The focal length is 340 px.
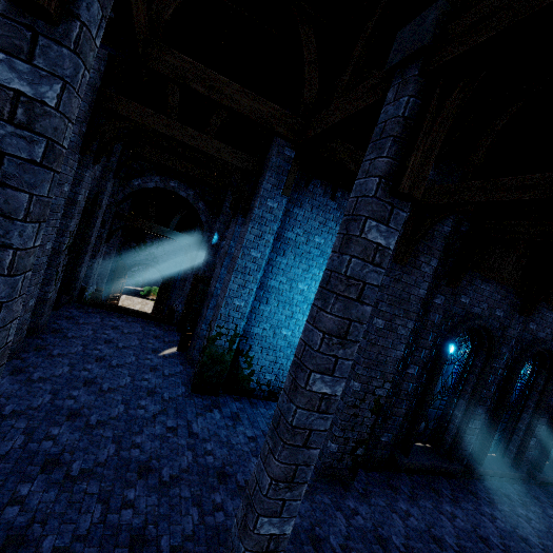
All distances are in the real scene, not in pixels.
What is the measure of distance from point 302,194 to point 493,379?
787 centimetres

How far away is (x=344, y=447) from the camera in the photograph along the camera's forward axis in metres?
7.78

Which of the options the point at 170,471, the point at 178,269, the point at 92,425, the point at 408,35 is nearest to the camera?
the point at 408,35

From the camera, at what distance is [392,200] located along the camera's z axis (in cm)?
331

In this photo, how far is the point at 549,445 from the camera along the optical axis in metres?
10.8

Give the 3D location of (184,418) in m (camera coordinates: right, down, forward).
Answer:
(-2.26, 3.55, 8.43)

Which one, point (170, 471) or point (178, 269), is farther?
point (178, 269)

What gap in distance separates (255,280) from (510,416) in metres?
9.61

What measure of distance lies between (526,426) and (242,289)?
10.1 m

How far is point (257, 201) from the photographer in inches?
373

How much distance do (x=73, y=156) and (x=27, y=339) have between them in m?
5.34

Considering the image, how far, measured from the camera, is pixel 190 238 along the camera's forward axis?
18.5 m

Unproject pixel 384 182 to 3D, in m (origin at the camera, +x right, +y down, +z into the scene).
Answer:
(1.07, -0.91, 3.26)

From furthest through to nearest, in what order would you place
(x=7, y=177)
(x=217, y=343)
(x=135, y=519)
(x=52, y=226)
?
(x=217, y=343) > (x=52, y=226) > (x=135, y=519) > (x=7, y=177)

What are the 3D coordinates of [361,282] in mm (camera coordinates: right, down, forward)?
(869, 67, 3368)

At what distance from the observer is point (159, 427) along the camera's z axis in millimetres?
7751

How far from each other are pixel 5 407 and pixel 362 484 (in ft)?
26.0

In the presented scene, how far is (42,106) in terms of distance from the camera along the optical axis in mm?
2396

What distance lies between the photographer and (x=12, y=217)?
8.01 ft

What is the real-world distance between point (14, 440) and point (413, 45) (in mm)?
8273

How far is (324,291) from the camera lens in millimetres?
3531

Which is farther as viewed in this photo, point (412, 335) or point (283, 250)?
point (283, 250)
